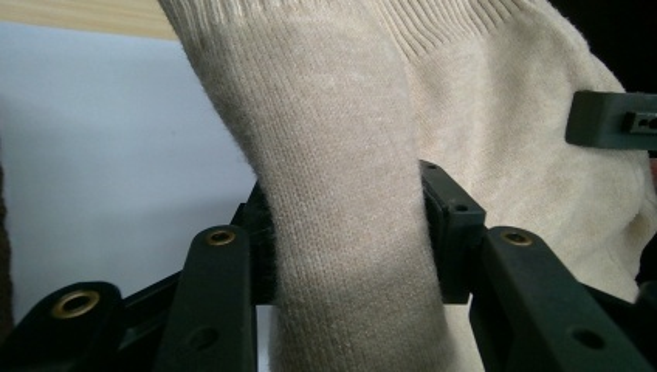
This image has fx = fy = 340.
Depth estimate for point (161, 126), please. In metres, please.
I'd estimate 0.313 metres.
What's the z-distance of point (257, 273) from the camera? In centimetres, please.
About 7.9 centimetres from the camera.
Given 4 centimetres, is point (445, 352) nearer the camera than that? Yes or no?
no
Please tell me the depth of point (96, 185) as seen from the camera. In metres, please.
That's 0.267 metres.
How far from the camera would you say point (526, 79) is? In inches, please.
The camera is 5.9 inches from point (526, 79).
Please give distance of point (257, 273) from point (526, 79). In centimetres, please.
Straight line: 14.3 centimetres.
